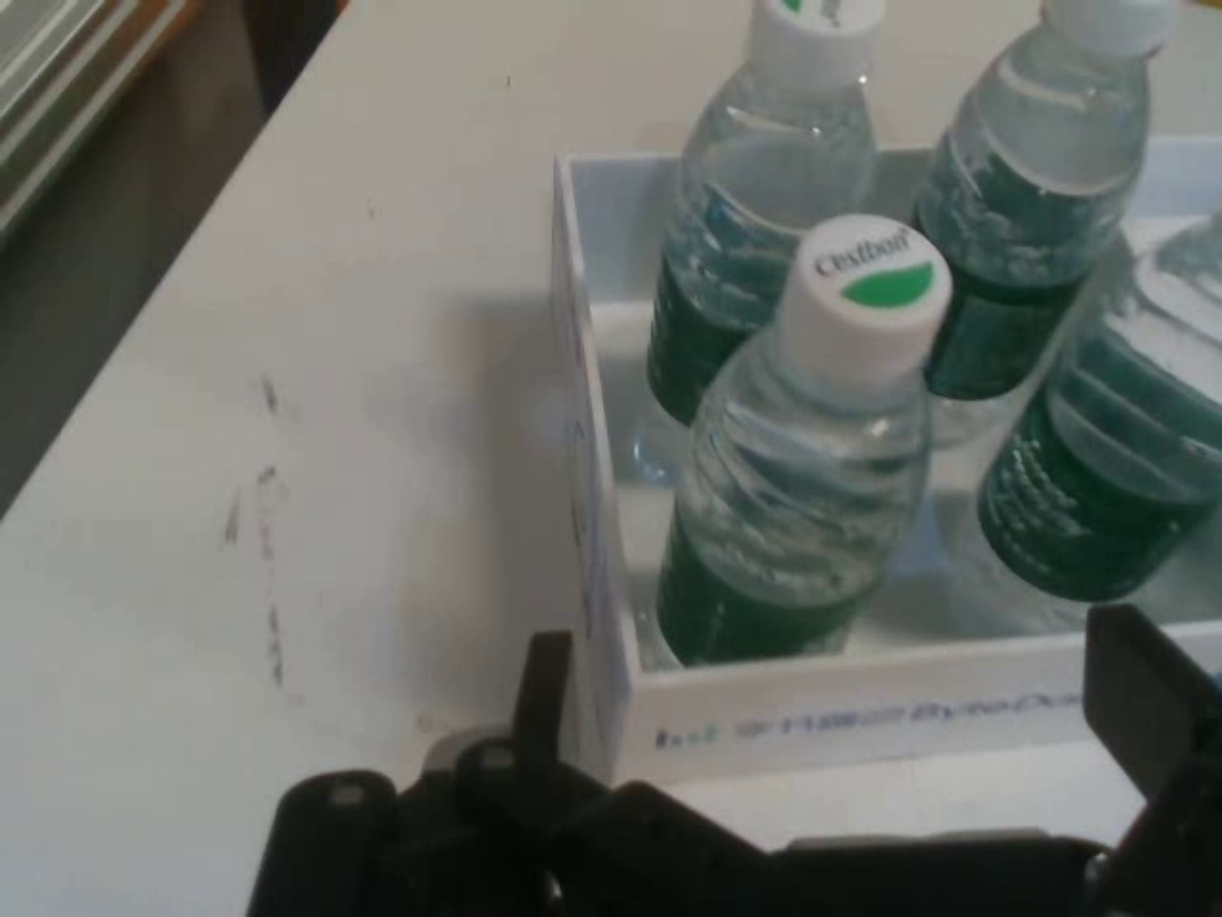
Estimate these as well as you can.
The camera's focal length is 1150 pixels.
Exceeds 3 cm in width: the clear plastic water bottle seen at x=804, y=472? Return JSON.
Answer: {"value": true}
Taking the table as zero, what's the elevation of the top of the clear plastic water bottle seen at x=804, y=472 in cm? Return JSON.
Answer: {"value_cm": 18.5}
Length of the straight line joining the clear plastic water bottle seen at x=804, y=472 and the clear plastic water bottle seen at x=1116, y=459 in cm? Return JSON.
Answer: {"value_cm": 10.8}
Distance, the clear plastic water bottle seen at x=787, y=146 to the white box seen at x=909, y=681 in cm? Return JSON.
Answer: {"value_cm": 14.5}
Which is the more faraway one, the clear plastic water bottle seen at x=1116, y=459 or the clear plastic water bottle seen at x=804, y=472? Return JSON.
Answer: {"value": "clear plastic water bottle seen at x=1116, y=459"}
